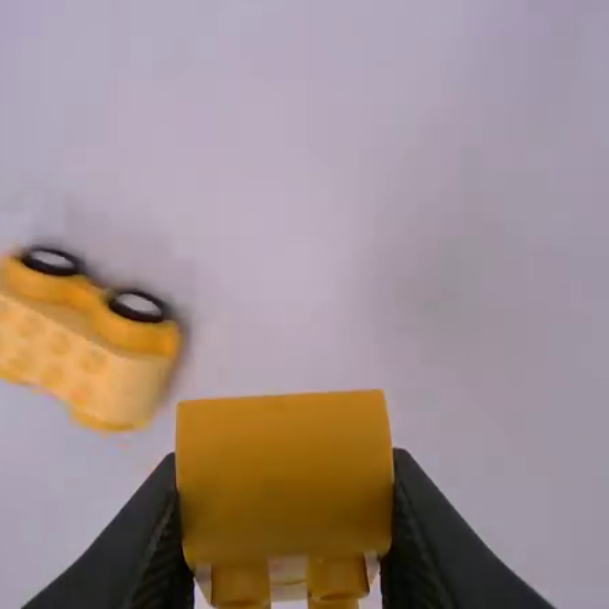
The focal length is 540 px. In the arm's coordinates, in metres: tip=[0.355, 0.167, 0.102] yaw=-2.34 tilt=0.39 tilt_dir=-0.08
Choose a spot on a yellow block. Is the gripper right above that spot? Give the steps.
Yellow block: pixel (285, 480)
Where the gripper would land: (290, 482)
Error right in the image ≈ 0.004 m
Error up in the image ≈ 0.011 m
Image right, in the arm's axes = (cos(yaw), sin(yaw)) = (cos(-2.34), sin(-2.34)) = (-0.696, -0.718)
Image up, in the arm's axes = (-sin(yaw), cos(yaw)) = (0.718, -0.696)
Move = error right · image right + error up · image up = 0.004 · (-0.696, -0.718) + 0.011 · (0.718, -0.696) = (0.005, -0.011) m
Target = tip + move = (0.355, 0.167) + (0.005, -0.011) = (0.360, 0.156) m
Distance to move = √(0.005² + (-0.011)²) = 0.012 m
Lined up (within 0.02 m)? 0.012 < 0.02, so yes
